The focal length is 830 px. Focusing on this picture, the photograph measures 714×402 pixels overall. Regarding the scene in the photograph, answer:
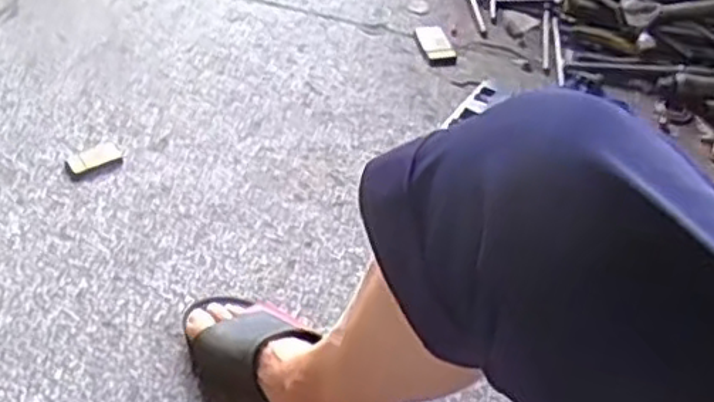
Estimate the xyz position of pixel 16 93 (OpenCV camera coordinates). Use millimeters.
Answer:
(-423, -134, 1007)

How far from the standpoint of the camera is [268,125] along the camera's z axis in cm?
101.7

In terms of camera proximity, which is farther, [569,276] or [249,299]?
[249,299]

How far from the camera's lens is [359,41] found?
3.821 ft

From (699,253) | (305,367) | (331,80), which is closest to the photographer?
(699,253)

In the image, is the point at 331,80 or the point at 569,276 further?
the point at 331,80

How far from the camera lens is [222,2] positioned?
119.7cm

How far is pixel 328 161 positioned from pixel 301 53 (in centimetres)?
21.1

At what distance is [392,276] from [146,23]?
0.815m

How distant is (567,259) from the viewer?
1.128ft

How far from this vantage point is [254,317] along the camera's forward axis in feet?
2.457

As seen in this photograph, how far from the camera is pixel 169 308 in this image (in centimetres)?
80.5

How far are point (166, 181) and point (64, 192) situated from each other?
11.2cm

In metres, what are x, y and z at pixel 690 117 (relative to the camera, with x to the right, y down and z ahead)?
(0.439, -0.111, 1.114)

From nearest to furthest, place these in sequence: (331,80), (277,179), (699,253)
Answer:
1. (699,253)
2. (277,179)
3. (331,80)

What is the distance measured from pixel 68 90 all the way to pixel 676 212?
0.860m

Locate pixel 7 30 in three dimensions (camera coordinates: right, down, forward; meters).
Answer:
(-0.475, -0.232, 1.102)

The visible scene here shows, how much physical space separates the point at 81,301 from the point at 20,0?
55.9cm

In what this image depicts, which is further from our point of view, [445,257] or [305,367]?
[305,367]

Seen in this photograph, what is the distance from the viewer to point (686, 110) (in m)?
1.122

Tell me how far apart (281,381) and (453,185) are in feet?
1.067

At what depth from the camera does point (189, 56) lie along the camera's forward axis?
1.093 metres

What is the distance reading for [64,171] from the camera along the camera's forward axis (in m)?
0.919
